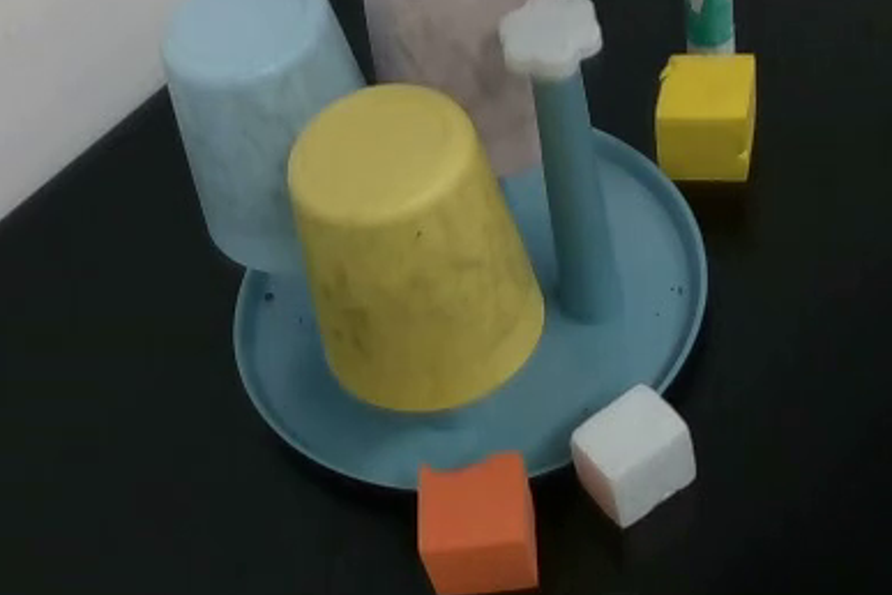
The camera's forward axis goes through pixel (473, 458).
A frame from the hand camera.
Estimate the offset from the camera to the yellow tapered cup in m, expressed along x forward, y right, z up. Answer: (0.463, -0.014, 0.051)
